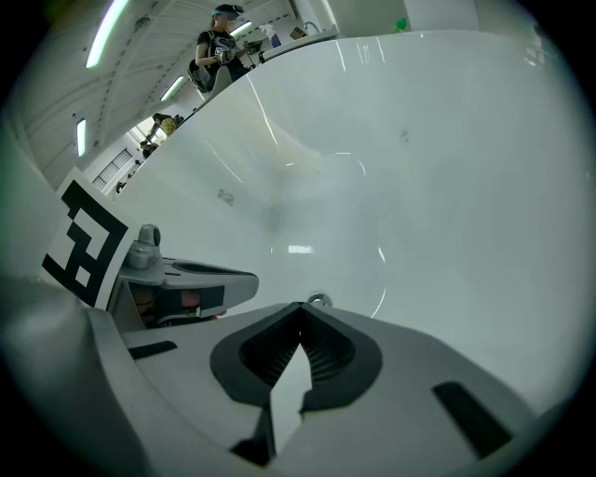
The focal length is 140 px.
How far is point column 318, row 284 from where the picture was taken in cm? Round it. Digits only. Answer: 36
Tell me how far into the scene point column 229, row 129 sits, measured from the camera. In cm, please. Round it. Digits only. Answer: 44
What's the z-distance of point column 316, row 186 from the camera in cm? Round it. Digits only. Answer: 55
